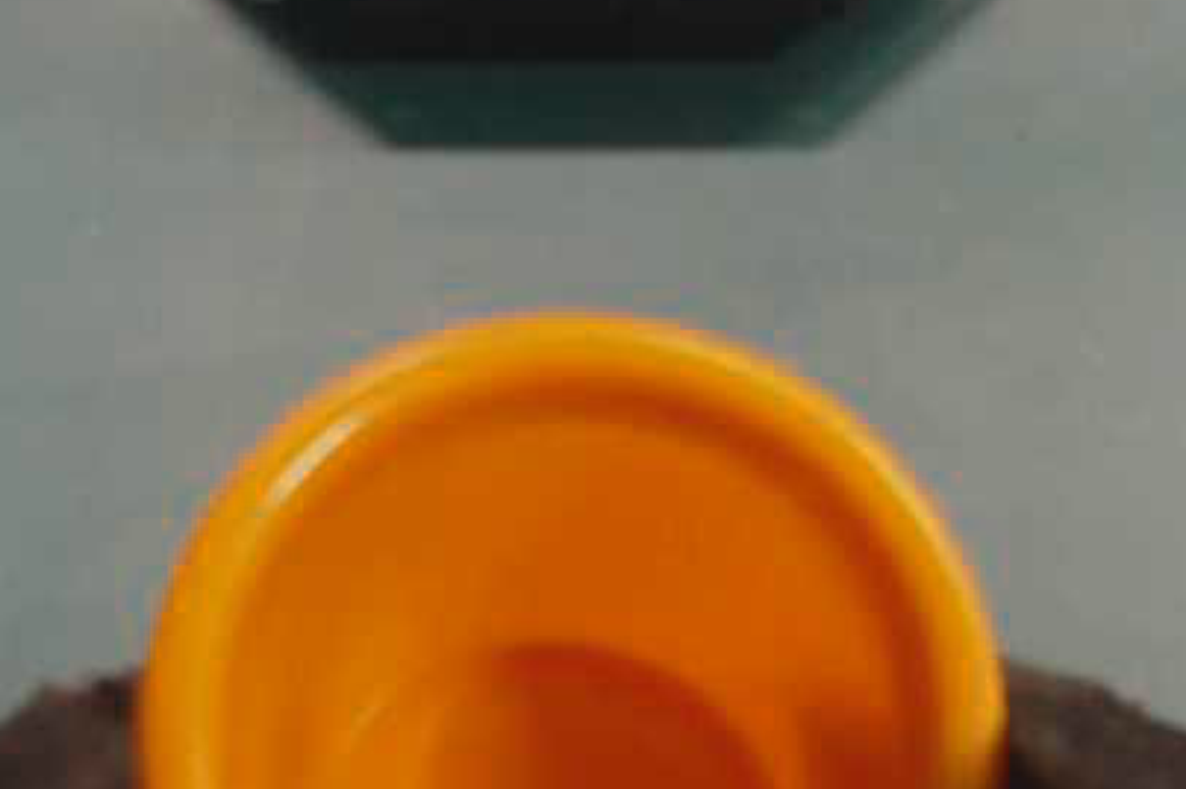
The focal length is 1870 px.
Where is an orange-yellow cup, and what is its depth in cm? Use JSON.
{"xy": [575, 687], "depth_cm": 15.6}
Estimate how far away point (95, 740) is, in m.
0.115
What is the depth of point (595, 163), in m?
0.342
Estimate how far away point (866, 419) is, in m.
0.311
